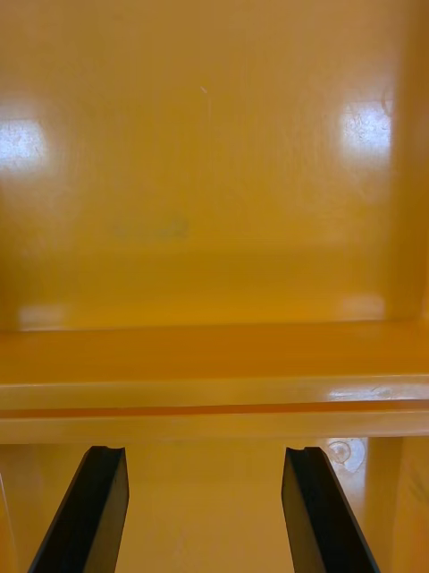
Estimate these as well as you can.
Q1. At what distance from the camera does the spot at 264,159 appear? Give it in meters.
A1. 0.212 meters

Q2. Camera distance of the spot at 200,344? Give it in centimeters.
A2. 21.3 centimeters

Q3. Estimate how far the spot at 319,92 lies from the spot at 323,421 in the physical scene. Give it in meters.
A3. 0.185 meters

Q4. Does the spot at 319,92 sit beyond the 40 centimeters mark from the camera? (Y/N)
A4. N

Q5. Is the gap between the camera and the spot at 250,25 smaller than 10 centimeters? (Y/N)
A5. N

